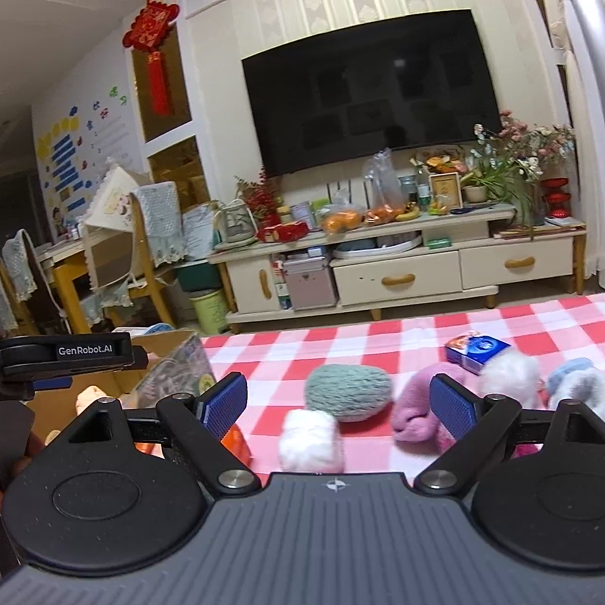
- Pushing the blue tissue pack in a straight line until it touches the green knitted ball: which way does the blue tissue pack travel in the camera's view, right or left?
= left
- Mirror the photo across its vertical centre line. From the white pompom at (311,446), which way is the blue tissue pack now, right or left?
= left
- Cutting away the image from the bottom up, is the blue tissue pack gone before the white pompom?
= no
